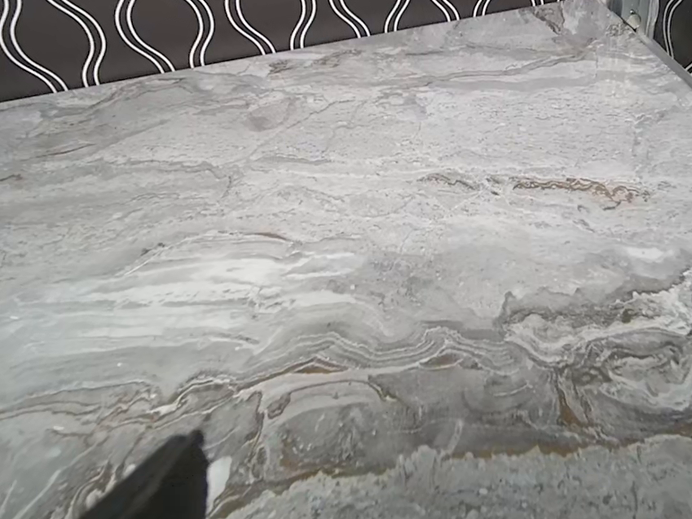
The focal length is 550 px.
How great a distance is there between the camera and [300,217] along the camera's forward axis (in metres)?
0.307

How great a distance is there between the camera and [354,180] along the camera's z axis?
1.043 feet

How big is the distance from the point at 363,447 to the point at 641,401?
0.105 m

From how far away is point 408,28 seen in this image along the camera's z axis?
0.464 meters

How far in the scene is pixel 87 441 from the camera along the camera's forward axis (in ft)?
0.814

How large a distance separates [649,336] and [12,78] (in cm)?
49.7

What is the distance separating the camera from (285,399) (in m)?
0.238

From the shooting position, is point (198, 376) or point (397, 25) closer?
point (198, 376)

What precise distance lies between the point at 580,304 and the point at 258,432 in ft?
0.450

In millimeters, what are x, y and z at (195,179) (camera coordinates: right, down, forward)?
(-84, -46, 347)

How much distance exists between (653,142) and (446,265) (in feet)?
0.478

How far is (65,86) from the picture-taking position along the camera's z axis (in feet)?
1.607

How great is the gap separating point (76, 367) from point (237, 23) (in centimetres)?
29.1

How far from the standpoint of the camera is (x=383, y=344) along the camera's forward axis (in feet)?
0.798

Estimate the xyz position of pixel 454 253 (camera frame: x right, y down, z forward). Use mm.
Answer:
(53, -3, 265)

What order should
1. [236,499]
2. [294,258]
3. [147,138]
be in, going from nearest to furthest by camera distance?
[236,499], [294,258], [147,138]

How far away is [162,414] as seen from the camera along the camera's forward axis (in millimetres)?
248

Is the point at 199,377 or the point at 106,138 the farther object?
the point at 106,138

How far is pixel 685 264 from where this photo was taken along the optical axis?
0.229 m

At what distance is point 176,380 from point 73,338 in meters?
0.059

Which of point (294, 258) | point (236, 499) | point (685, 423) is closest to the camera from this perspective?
point (685, 423)

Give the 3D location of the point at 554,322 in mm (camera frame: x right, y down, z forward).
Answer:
(89, 26, 229)

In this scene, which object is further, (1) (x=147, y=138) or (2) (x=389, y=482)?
(1) (x=147, y=138)
